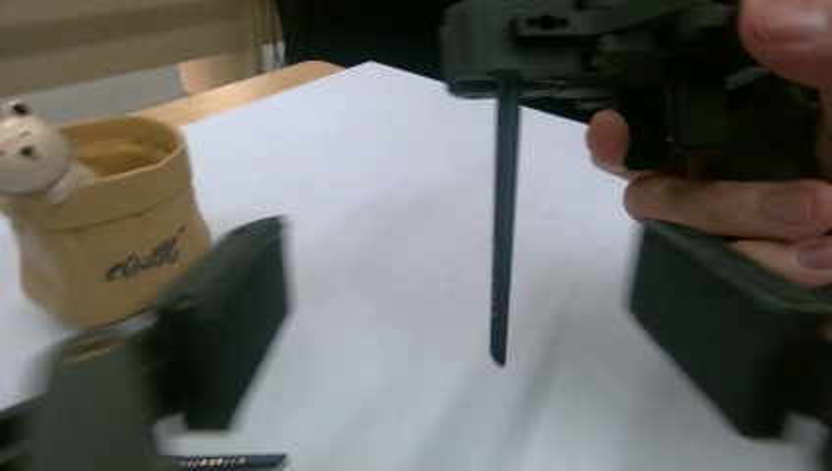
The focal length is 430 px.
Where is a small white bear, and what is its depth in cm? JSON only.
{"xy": [38, 165], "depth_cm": 15.2}
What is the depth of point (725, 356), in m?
0.068
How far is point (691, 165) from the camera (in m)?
0.163
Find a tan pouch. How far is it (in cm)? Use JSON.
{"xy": [114, 242], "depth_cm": 18.6}
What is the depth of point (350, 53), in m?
1.247
